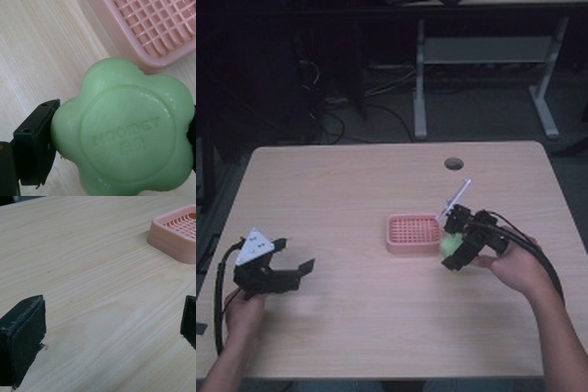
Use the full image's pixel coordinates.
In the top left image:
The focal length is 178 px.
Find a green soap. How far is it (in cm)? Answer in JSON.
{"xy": [123, 135], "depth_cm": 6.9}
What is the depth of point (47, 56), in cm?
17.0
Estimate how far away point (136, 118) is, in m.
0.068
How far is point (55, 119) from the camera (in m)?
0.076
